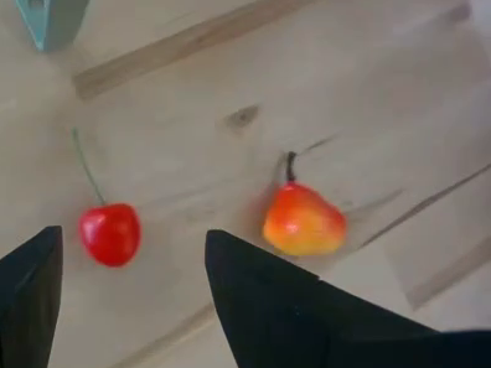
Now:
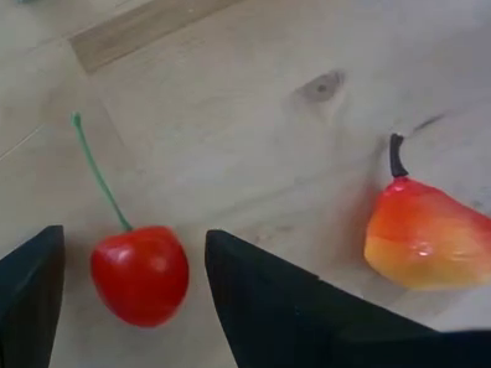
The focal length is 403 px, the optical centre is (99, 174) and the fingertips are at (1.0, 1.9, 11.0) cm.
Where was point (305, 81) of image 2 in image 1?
[233, 111]
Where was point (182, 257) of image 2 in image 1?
[138, 223]
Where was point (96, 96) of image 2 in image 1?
[88, 116]
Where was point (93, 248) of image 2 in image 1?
[79, 216]
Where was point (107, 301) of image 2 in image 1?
[87, 247]
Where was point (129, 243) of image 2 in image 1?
[104, 213]
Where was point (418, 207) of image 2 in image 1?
[301, 202]
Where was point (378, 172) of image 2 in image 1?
[278, 177]
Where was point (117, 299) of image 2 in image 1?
[93, 244]
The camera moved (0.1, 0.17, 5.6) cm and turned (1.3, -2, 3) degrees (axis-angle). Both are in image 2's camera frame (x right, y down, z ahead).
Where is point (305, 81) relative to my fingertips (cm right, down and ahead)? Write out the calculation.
Match in image 1: (233, 111)
Lens distortion: small
Without the rotation = (233, 111) rotated by (-1.3, 2, -3) degrees = (245, 112)
Disparity in x = 245 - 305 = -60 px
Pixels from centre = 245 - 99 = 146 px
Depth = (focal length × move right - pixels from centre × move ahead) / disparity = (403 × 0.1 - 146 × 5.6) / (-60) = (40.3 - 817.6) / (-60) = -777.3 / (-60) = 13.0 cm
Right of the camera = (x - centre x) × depth / focal length = (305 - 99) × 13.0 / 403 = 6.6 cm
Down from the camera = (y - centre y) × depth / focal length = (81 - 174) × 13.0 / 403 = -3.0 cm
Offset = (right, down, depth) - fingertips = (6.6, -3.0, 13.0) - (1.0, 1.9, 11.0) = (5.6, -4.9, 2.0) cm
If I closed now, would that point be between the fingertips? no
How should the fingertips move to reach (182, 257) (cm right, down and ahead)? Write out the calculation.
Match in image 1: (138, 223)
Lens distortion: small
Without the rotation = (138, 223) rotated by (-1.3, 2, -3) degrees = (155, 230)
Disparity in x = 155 - 182 = -27 px
Pixels from centre = 155 - 99 = 56 px
Depth = (focal length × move right - pixels from centre × move ahead) / disparity = (403 × 0.1 - 56 × 5.6) / (-27) = (40.3 - 313.6) / (-27) = -273.3 / (-27) = 10.1 cm
Right of the camera = (x - centre x) × depth / focal length = (182 - 99) × 10.1 / 403 = 2.1 cm
Down from the camera = (y - centre y) × depth / focal length = (257 - 174) × 10.1 / 403 = 2.1 cm
Offset = (right, down, depth) - fingertips = (2.1, 2.1, 10.1) - (1.0, 1.9, 11.0) = (1.1, 0.2, -0.9) cm
If I closed now, would that point be between the fingertips? yes
